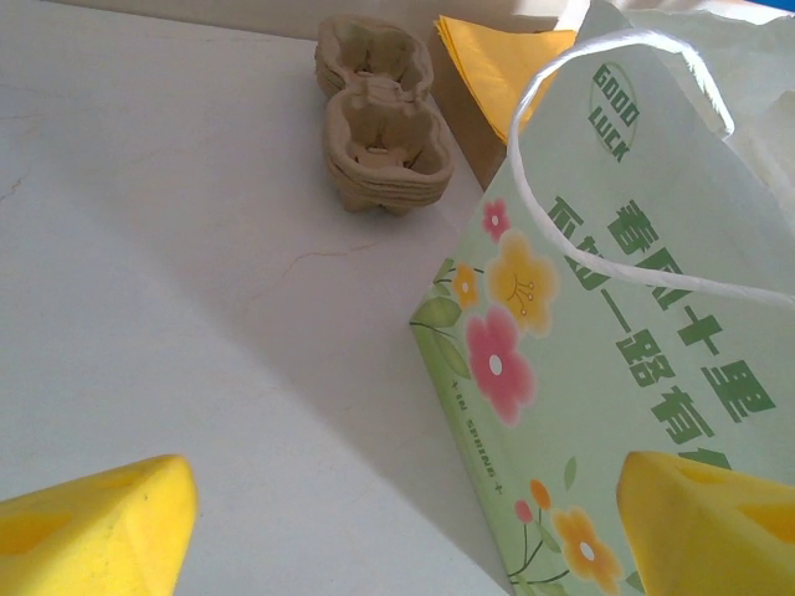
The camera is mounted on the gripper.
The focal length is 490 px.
The horizontal offset in the image from the tool tip to the bag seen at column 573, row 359 is 0.08 m to the right.
From the viewpoint of this photo, the bag is 0.23 m away.
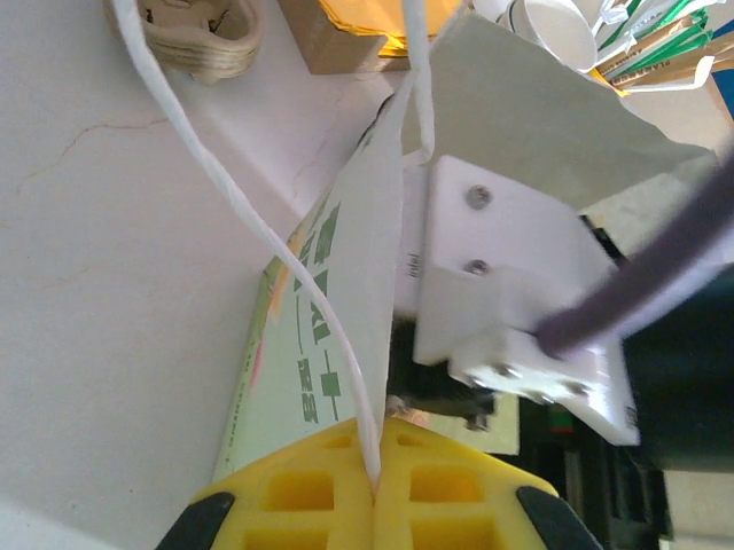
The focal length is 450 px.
The horizontal offset in the image from the tool tip to the cup is 0.15 m to the right.
From the viewpoint of this photo, the cup is 0.37 m away.
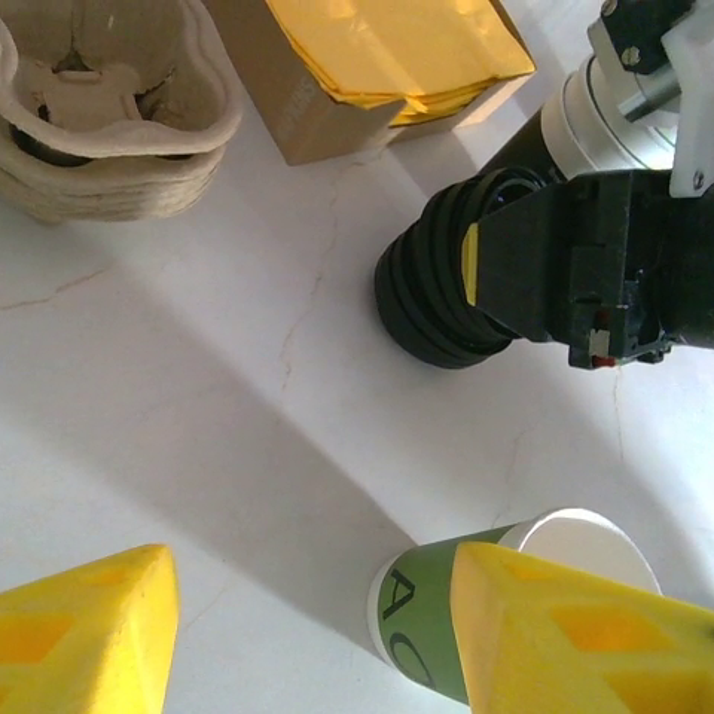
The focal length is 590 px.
The horizontal offset in the image from the tool tip to the green-sided paper cup is 0.04 m to the right.
From the viewpoint of this photo, the green-sided paper cup is 0.26 m away.
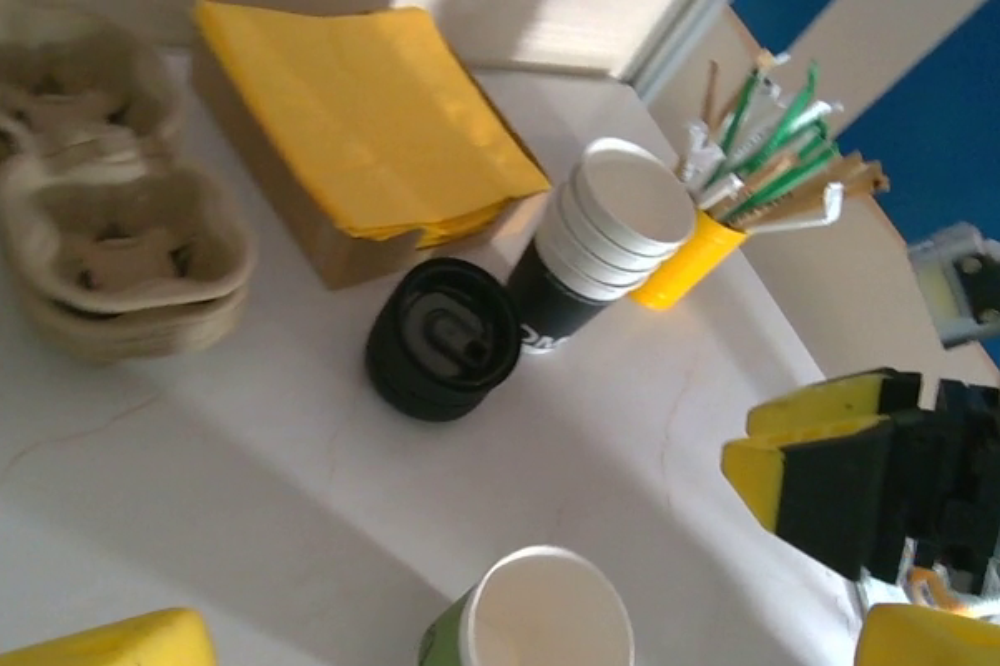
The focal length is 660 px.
From the viewpoint of this photo, the green-sided paper cup is 0.38 m away.
